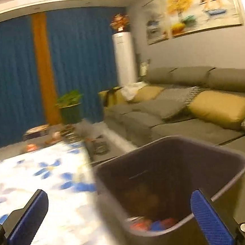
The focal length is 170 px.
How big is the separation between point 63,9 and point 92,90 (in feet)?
6.085

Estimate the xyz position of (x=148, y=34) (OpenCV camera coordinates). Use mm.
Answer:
(472, -1629, 2893)

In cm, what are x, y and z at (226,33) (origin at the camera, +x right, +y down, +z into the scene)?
(115.8, -103.7, 152.1)

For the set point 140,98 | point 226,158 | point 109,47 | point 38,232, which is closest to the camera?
point 38,232

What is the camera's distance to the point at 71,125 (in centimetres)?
103.7

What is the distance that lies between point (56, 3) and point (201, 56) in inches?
102.43

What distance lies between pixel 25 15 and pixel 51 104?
1.918 m

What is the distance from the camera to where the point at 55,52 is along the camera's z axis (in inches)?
115.93

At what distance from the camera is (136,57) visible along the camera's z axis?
137.14 inches

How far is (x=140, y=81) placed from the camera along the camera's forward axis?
3374mm

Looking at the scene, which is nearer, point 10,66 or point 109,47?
point 10,66

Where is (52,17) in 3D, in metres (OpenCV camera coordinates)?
(-1.327, -2.088, 2.768)

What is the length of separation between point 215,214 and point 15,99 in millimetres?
3405

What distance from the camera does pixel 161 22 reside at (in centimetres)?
247.8

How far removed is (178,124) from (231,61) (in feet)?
3.291

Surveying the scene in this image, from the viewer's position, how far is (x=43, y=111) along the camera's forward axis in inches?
119.76

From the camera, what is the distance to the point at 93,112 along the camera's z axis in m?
3.432

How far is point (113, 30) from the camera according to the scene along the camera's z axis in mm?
3284

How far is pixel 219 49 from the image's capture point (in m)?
1.689

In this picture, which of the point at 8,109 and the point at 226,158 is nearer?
the point at 226,158

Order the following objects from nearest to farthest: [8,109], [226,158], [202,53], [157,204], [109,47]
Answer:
[226,158] → [157,204] → [202,53] → [8,109] → [109,47]

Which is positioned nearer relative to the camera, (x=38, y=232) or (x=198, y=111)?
(x=38, y=232)

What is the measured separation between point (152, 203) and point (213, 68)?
186.4 cm
